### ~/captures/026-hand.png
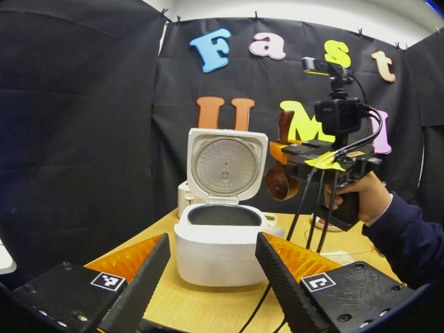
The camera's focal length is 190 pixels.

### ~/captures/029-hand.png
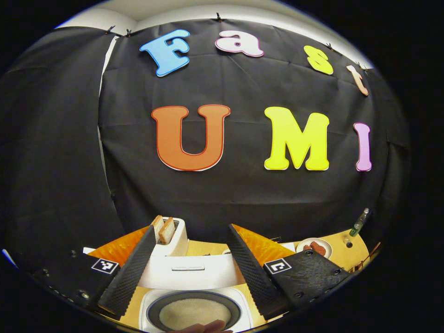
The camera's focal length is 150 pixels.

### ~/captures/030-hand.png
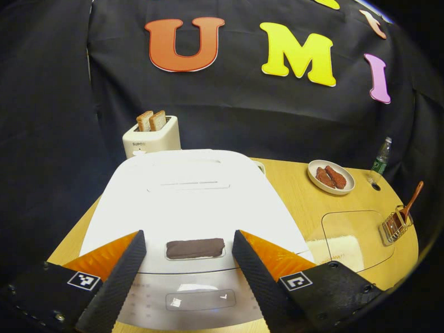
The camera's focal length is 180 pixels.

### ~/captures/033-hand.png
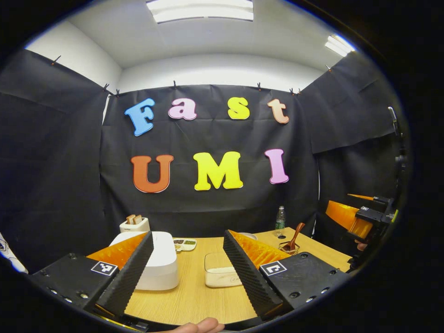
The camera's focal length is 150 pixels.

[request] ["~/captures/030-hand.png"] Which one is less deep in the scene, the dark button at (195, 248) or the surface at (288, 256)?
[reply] The surface at (288, 256)
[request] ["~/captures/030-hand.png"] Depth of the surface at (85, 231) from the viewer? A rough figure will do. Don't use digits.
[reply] Twenty-eight centimetres
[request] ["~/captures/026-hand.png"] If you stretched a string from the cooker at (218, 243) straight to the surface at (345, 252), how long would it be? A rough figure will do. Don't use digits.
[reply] Forty-six centimetres
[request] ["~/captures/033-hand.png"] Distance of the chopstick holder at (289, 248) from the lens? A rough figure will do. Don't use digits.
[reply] Fifty centimetres
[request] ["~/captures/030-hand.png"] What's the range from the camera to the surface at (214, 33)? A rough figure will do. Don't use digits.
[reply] Forty-nine centimetres
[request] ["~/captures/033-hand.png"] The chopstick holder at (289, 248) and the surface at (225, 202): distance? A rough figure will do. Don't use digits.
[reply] Fifty-seven centimetres
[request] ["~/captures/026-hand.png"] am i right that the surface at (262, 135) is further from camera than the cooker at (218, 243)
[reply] Yes
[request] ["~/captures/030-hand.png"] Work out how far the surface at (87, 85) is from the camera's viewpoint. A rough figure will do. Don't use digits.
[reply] Forty-nine centimetres
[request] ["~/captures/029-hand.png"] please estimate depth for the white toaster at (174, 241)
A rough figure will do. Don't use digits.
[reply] Thirty-six centimetres
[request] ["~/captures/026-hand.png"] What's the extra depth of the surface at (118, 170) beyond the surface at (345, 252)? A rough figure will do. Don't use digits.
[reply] Thirty-six centimetres
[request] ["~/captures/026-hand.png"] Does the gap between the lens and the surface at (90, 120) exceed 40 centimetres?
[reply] Yes
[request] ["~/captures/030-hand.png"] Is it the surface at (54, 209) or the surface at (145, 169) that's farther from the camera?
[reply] The surface at (54, 209)
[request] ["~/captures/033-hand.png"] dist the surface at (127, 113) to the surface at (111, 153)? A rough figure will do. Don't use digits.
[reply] Forty-one centimetres
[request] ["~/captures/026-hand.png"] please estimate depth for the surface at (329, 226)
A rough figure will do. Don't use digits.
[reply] Sixty-three centimetres
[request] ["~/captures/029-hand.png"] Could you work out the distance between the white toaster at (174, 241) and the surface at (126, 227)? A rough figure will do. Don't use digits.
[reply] Forty-four centimetres
